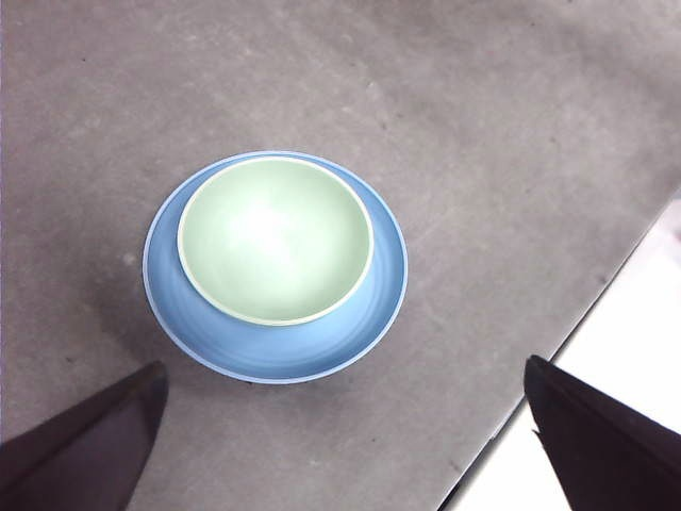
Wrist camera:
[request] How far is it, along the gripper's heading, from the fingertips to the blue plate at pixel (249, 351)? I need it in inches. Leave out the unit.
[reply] 7.8
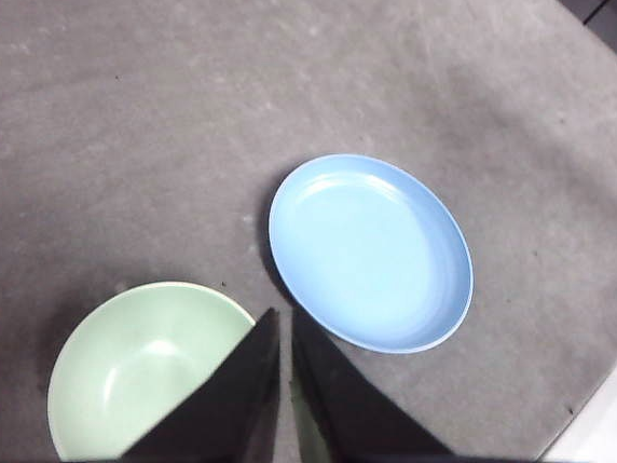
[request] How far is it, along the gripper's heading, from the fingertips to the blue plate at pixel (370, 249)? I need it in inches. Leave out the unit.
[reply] 12.3
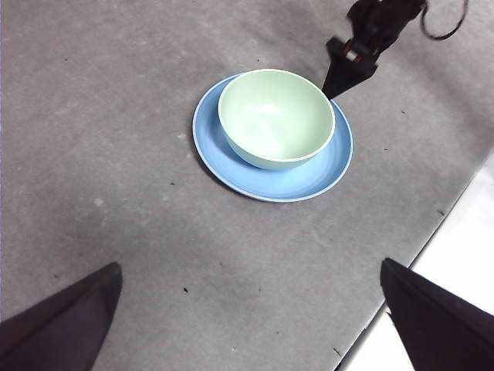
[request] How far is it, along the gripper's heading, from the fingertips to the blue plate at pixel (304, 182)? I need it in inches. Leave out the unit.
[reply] 11.5
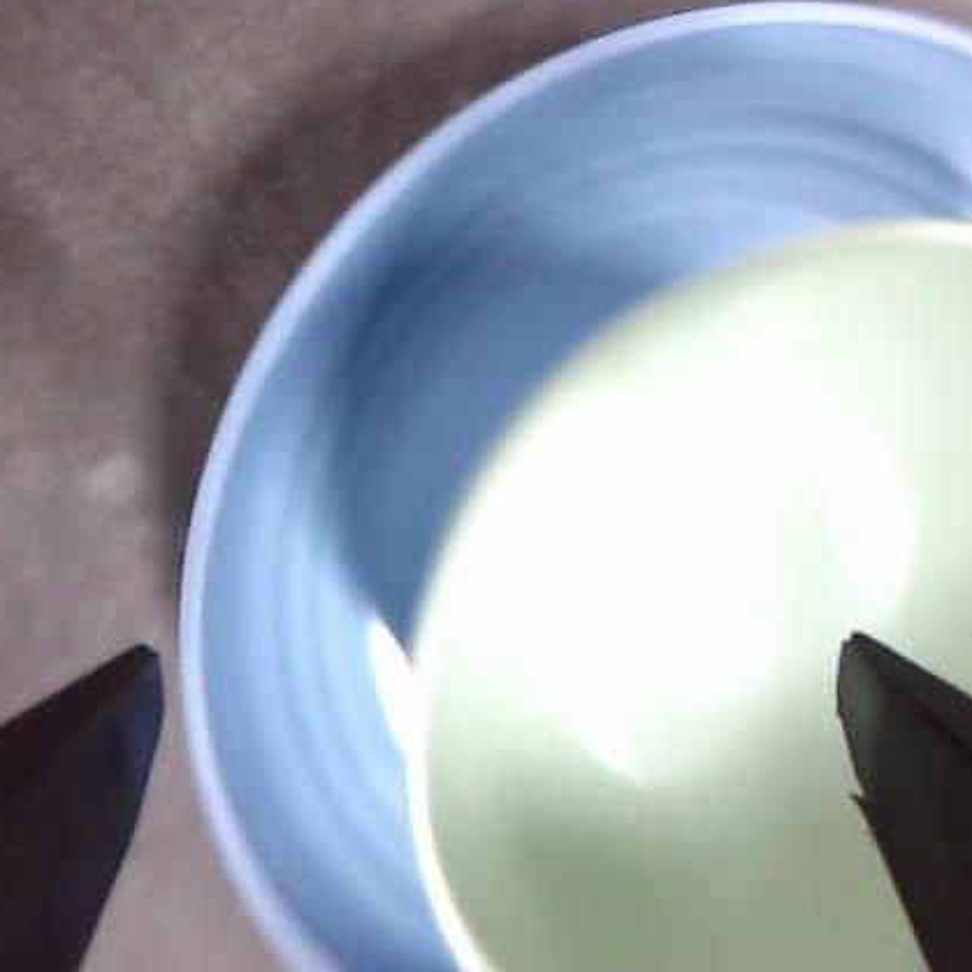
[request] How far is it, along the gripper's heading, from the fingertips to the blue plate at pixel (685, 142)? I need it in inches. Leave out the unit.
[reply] 3.0
